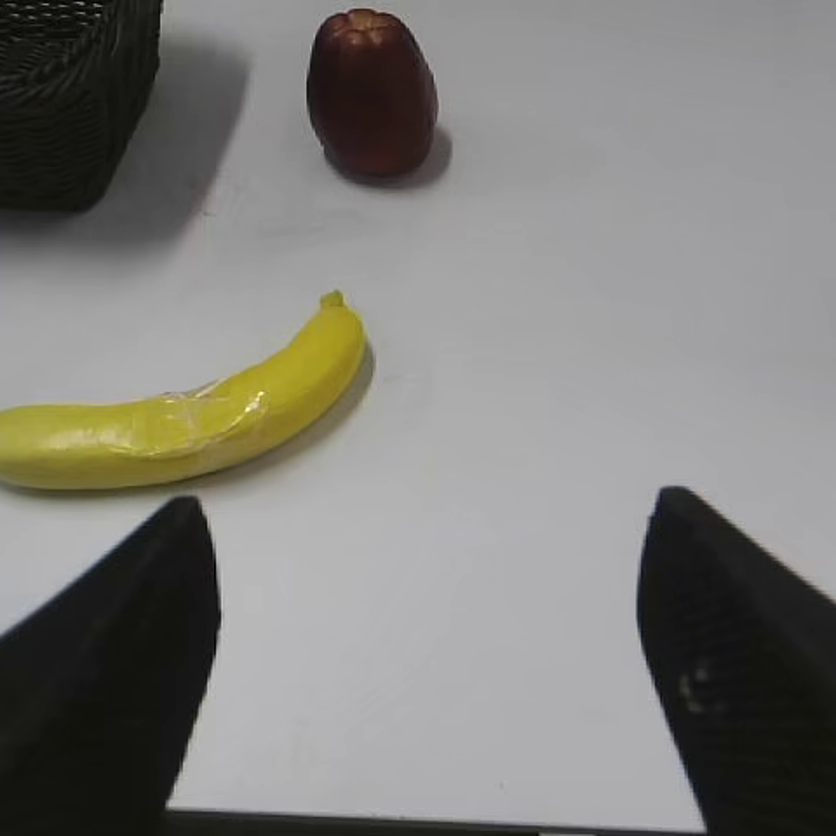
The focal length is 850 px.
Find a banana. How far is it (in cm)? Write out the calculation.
Location: (169, 436)
Edges: (0, 480), (364, 349)
Size in the image = sqrt((364 - 0)**2 + (480 - 349)**2) = 387 px
Actual size ~ 15.8 cm
Depth = focal length * actual size / size in the image = 850 * 15.8 / 387 = 34.7 cm
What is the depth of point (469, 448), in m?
0.382
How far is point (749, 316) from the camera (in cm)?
43.5
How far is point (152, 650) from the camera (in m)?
0.095
